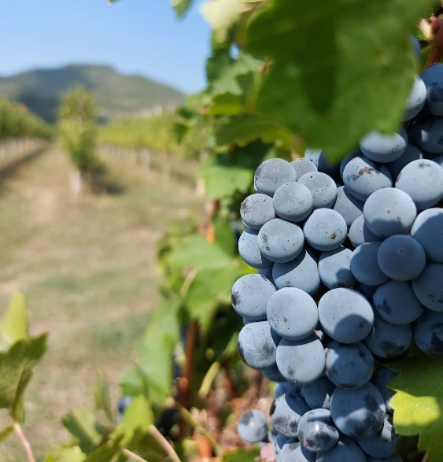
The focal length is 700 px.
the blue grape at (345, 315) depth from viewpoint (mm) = 181
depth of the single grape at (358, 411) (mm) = 189
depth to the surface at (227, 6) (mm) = 218
